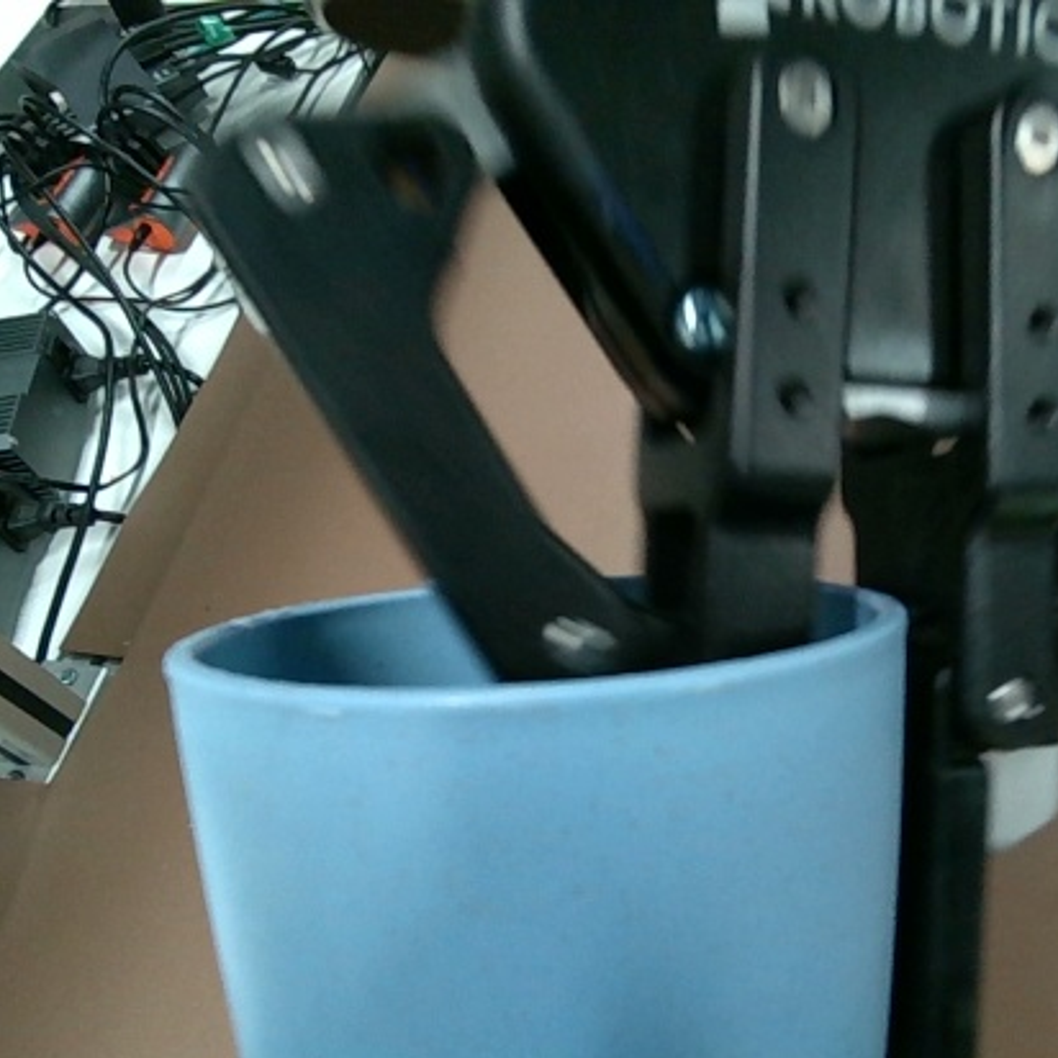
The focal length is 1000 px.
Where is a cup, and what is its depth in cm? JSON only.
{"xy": [555, 938], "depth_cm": 8.0}
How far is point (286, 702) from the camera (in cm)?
7.8
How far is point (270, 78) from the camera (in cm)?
82.9
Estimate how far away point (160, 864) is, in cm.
47.9
